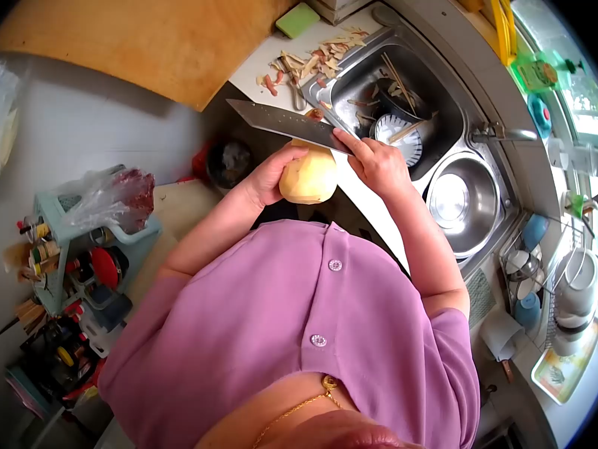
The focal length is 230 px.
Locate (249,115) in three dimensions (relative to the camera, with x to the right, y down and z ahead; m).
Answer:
(-0.056, -0.131, 0.248)

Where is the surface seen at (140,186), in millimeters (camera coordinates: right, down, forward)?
(-418, -107, 500)

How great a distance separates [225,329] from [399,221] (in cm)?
29.6

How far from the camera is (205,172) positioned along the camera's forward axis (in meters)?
1.072

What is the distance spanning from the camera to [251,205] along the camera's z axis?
35.2 centimetres

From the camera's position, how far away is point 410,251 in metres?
0.346

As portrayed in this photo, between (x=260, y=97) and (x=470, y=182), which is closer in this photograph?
(x=260, y=97)

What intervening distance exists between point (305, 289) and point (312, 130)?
0.206m

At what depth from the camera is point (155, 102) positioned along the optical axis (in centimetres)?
50.8

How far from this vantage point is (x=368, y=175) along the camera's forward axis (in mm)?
325

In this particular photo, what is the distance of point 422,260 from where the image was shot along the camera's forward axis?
32.9 centimetres

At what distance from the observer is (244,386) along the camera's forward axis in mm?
139

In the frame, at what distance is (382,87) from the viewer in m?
0.604

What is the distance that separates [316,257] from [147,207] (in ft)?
1.733

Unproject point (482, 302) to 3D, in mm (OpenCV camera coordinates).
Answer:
(696, 272, 615)

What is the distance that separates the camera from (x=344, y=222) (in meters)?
1.256

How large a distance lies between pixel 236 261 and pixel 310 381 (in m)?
0.147

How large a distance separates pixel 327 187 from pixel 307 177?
3.7 cm

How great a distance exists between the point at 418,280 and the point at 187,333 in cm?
34.2
